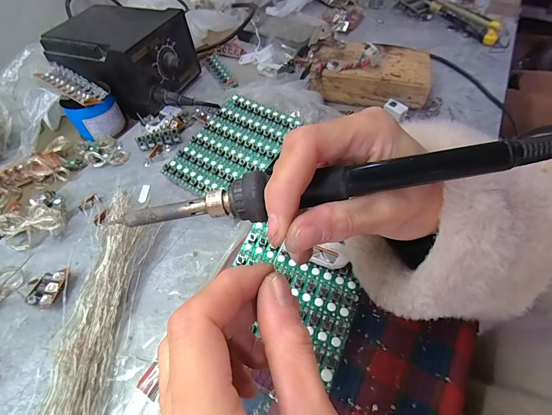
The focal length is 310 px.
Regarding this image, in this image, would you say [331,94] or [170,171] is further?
[331,94]

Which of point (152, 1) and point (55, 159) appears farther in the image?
point (152, 1)

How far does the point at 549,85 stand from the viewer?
1401 millimetres

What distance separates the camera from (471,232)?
0.144 metres

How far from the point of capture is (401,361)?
0.226m

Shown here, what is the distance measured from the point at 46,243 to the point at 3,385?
0.118 metres

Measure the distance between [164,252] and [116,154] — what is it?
0.142 m

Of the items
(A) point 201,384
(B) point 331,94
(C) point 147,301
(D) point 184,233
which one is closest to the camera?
(A) point 201,384

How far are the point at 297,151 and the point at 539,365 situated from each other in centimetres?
35.4

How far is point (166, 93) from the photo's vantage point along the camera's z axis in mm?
373

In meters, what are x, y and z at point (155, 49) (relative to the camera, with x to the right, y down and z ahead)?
(-0.139, -0.181, 0.367)

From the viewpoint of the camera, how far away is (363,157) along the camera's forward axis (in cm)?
14.3

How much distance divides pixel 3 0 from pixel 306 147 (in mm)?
534

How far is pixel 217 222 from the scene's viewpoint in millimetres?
303

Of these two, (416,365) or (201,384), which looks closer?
(201,384)

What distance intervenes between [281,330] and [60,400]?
0.193 meters

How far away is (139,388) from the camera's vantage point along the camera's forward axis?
21.6cm

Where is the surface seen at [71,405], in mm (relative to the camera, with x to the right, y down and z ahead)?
(-136, 131, 202)

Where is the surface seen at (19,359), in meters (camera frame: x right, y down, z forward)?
(-0.193, 0.114, 0.229)

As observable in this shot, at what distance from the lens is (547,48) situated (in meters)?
1.510

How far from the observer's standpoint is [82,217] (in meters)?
0.304

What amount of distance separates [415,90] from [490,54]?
0.735 feet

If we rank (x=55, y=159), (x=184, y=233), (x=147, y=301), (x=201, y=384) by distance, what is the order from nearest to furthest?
(x=201, y=384)
(x=147, y=301)
(x=184, y=233)
(x=55, y=159)
